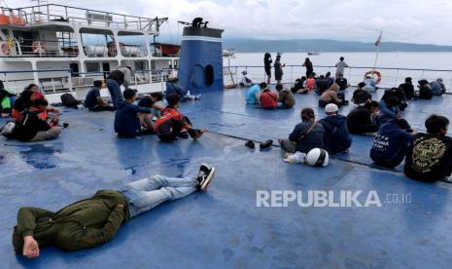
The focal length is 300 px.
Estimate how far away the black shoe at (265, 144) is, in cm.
603.9
